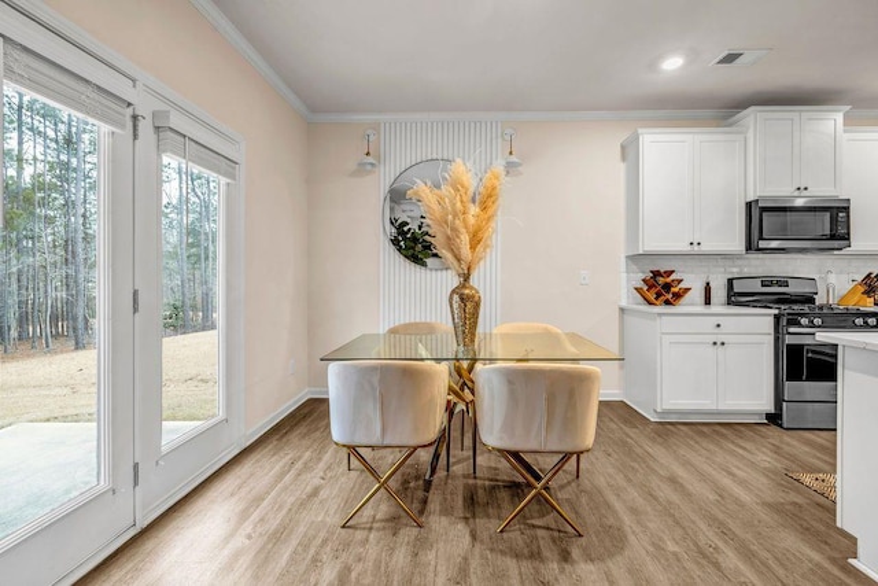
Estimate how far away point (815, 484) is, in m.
2.650
